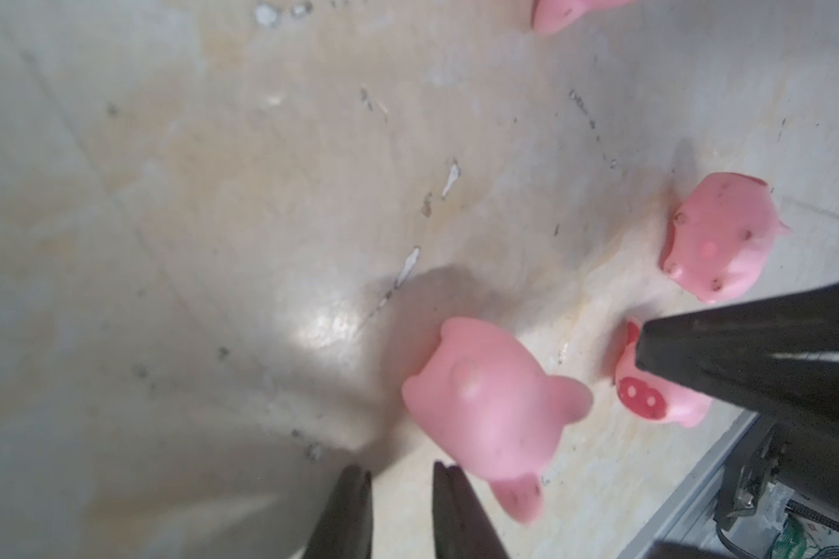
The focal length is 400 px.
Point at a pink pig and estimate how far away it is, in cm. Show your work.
Pixel: (486, 401)
Opposite edges: (424, 367), (553, 454)
Size in pixels = sqrt((553 - 424)^2 + (454 - 367)^2) = 156 px
Actual size: about 3.3 cm
Distance from the camera = focal length * actual size / size in pixels = 400 * 3.3 / 156 = 8.5 cm
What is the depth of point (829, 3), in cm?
21.2
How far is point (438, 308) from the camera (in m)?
0.097
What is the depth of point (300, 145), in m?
0.069
